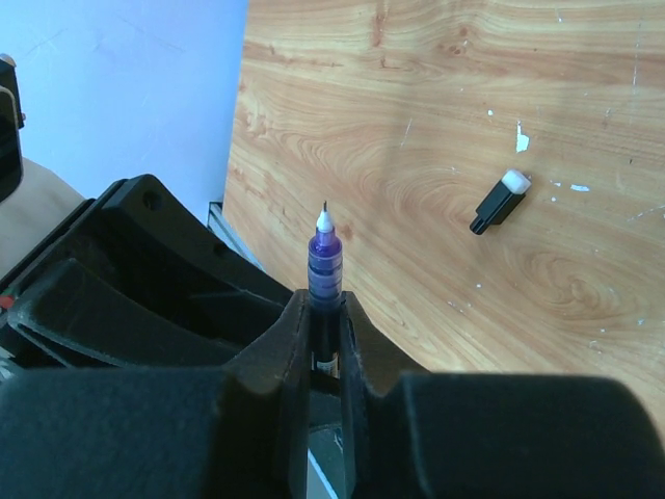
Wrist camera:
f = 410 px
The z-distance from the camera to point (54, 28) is 51.3 centimeters.
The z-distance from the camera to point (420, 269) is 28.7 centimeters.
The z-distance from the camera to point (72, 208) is 15.7 centimeters.
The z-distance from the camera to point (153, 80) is 59.1 centimeters.
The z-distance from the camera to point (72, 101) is 55.4 centimeters.
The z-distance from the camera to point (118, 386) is 3.3 centimeters.
